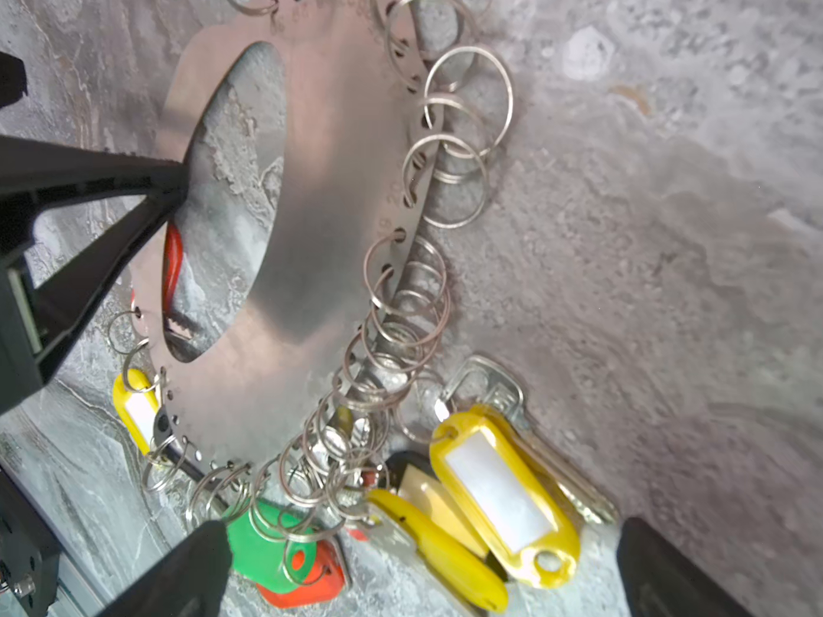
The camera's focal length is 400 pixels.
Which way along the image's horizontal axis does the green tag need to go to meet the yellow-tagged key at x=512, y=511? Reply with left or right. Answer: right
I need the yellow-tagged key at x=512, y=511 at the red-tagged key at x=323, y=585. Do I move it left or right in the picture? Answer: left
